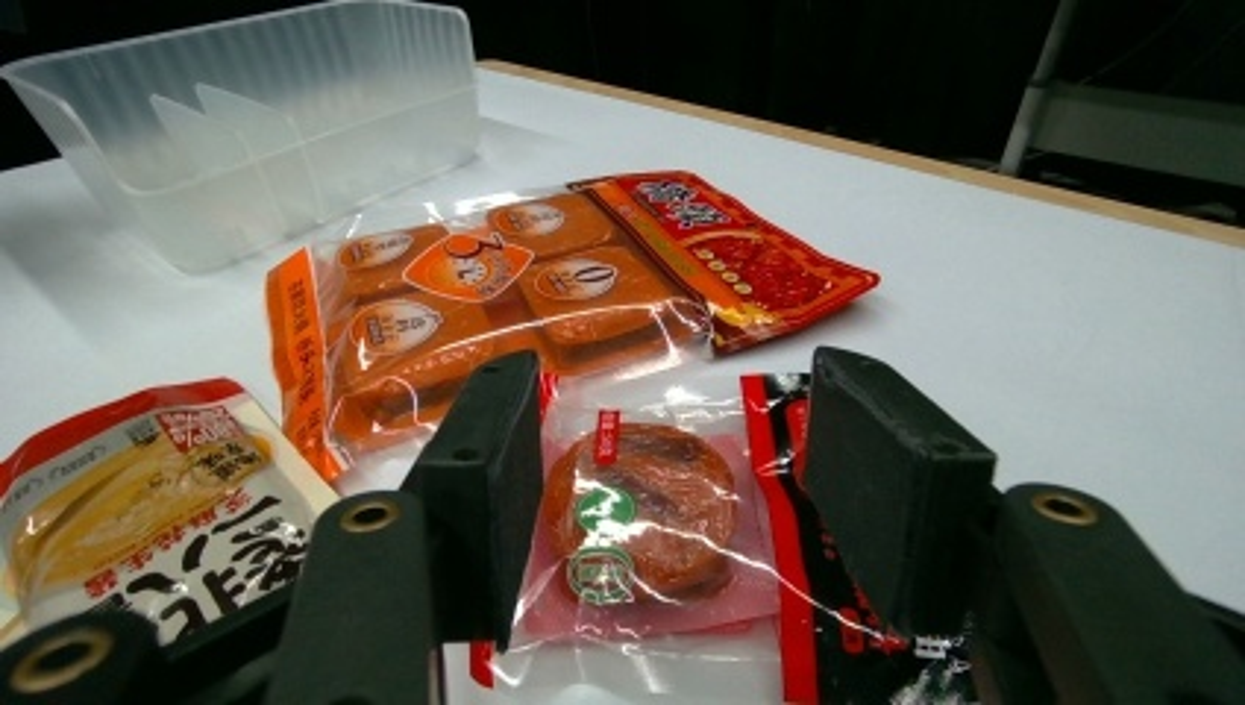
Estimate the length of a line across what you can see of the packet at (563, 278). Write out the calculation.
Physical span ≈ 25.5 cm
Edge pixels: (278, 376), (753, 214)
Apparent span = √((753 − 278)² + (376 − 214)²) = 502 px
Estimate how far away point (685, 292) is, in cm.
28.3
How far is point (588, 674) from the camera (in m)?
0.172
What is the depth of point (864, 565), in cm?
8.2
